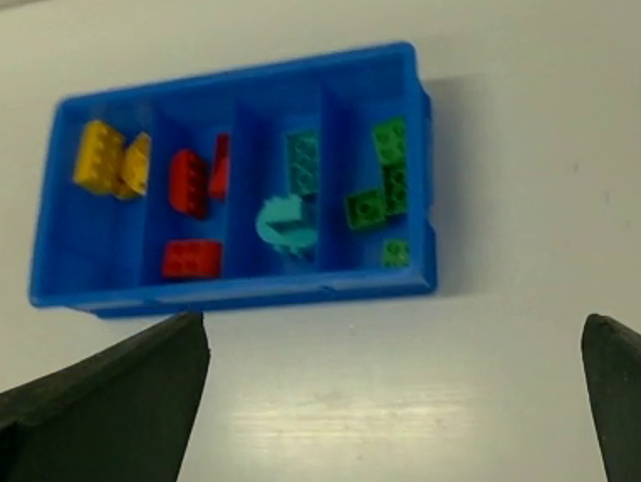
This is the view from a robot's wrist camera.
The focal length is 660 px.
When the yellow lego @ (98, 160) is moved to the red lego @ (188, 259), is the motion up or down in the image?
down
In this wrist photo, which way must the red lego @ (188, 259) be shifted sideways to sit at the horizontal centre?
right
